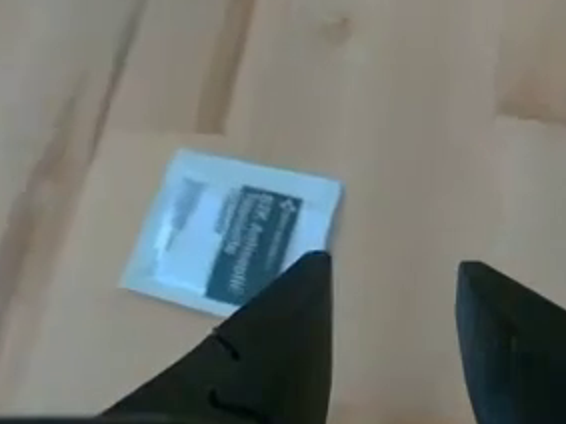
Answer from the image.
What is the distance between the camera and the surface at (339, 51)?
roughly 21.9cm
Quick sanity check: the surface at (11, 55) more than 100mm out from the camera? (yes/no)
yes
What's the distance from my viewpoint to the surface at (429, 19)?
roughly 21.7cm
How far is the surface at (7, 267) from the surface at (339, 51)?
roughly 12.9cm
